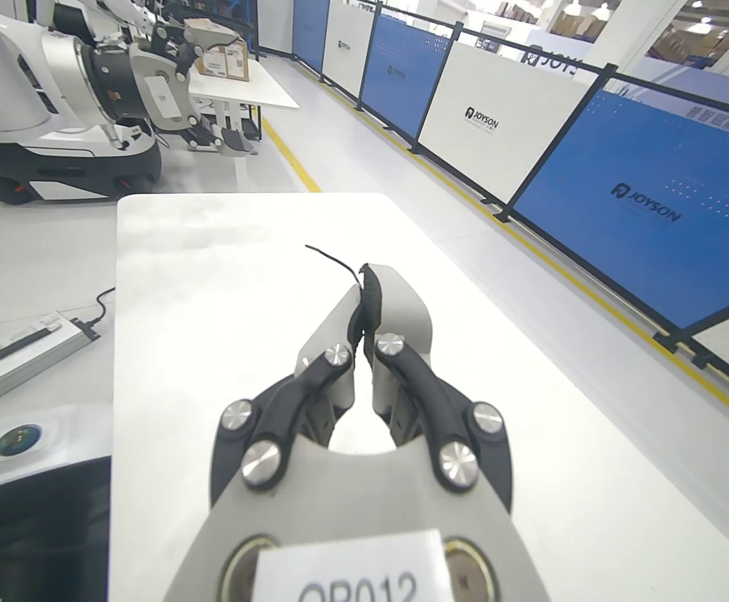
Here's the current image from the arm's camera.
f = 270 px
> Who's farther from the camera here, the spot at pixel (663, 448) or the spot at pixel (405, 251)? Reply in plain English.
I'd go with the spot at pixel (663, 448).
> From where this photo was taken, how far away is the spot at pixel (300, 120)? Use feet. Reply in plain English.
It's about 8.6 ft away.
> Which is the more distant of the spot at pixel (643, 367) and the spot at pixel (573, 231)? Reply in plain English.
The spot at pixel (573, 231), it's more distant.
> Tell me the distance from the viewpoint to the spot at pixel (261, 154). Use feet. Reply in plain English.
The depth is 6.5 ft.
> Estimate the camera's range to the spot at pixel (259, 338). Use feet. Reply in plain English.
1.1 ft.
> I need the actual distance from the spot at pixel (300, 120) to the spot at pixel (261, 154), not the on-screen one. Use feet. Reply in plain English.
Best guess: 3.1 ft.
